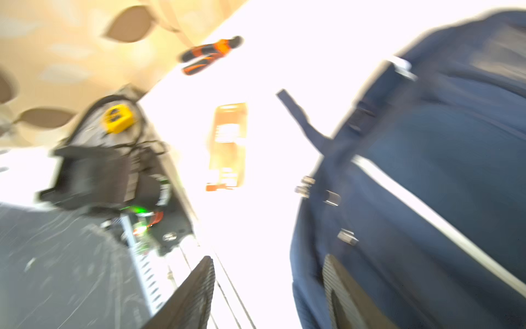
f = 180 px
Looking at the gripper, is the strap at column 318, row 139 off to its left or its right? Right
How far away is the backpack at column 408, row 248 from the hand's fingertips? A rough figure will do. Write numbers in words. Thirteen centimetres
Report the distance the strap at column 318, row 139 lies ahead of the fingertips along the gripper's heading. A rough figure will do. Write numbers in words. Twenty-three centimetres
